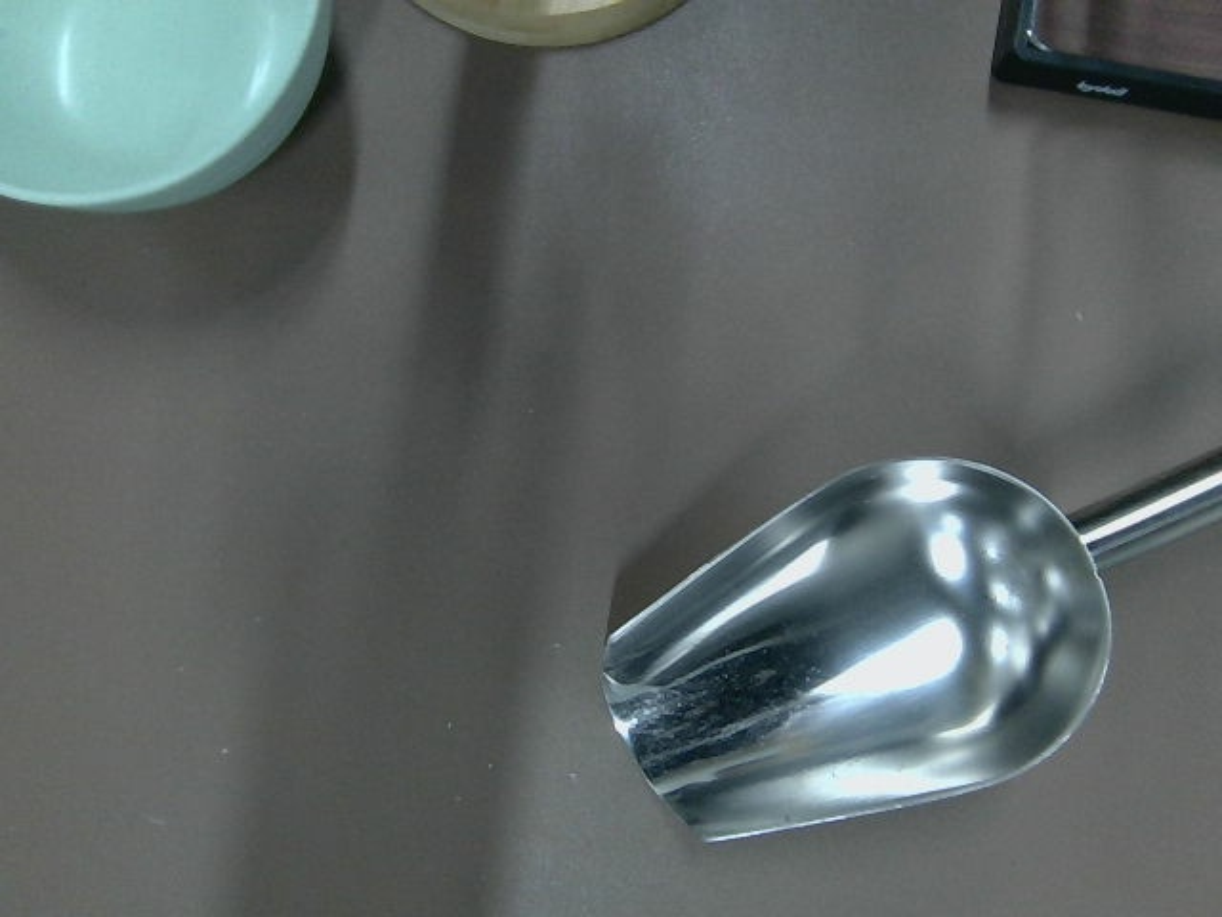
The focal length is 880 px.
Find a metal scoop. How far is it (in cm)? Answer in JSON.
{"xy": [867, 640], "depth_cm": 26.7}
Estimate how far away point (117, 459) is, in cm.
29.1
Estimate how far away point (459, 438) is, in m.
0.290
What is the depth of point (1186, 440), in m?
0.287
